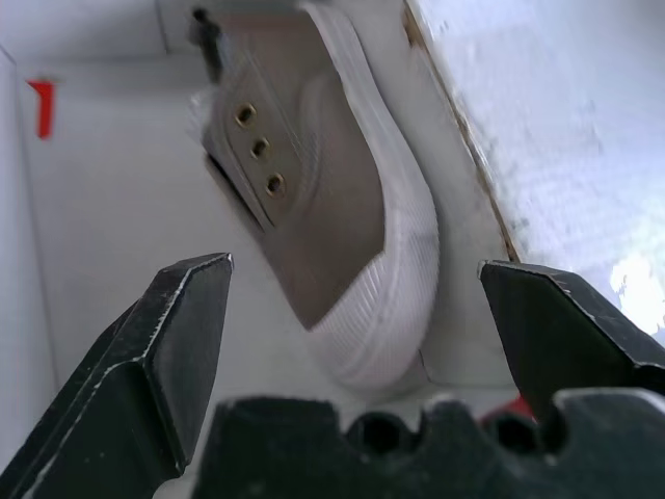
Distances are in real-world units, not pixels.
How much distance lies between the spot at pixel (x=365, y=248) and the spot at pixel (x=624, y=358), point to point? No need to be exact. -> ~3 inches.
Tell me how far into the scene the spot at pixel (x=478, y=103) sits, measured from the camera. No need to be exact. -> ~5 inches.
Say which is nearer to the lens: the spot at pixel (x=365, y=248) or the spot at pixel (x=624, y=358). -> The spot at pixel (x=624, y=358).
